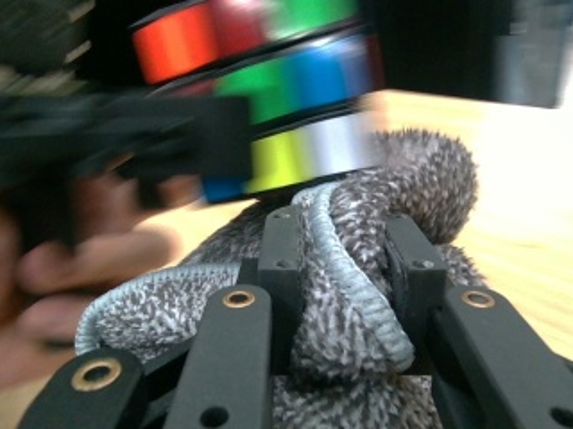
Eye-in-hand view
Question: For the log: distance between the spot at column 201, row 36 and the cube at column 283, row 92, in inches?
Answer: 1.0 inches

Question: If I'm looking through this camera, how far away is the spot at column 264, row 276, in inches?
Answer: 2.9 inches

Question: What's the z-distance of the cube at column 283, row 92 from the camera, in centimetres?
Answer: 10.2 centimetres

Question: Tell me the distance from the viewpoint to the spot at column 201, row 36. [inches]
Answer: 4.0 inches

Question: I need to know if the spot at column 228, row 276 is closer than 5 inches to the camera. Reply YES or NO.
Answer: YES

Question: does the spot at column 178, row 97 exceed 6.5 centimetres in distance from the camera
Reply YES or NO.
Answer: YES

